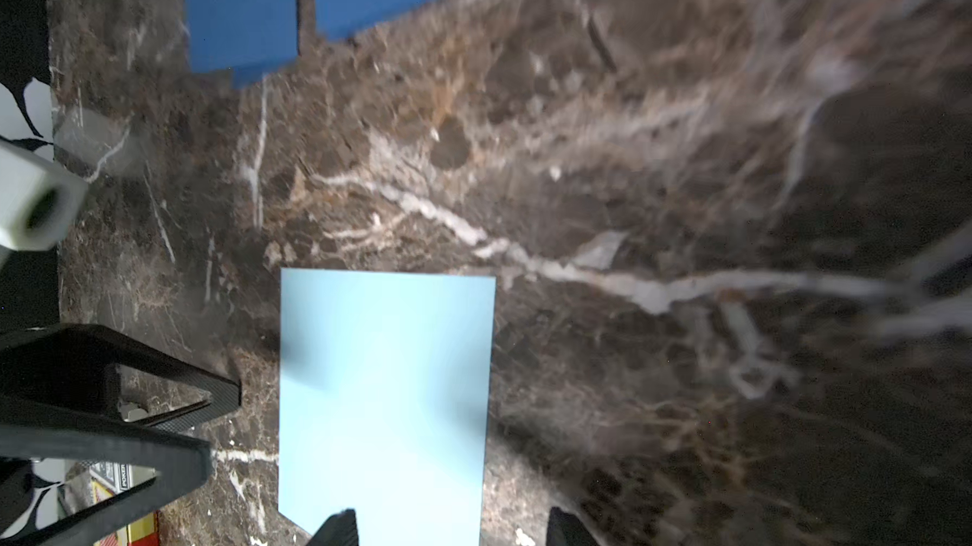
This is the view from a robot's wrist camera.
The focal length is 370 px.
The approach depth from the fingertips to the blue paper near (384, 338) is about 6.4 centimetres.
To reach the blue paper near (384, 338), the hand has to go left.
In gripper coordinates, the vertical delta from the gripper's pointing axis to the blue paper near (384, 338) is 1.6 centimetres up.
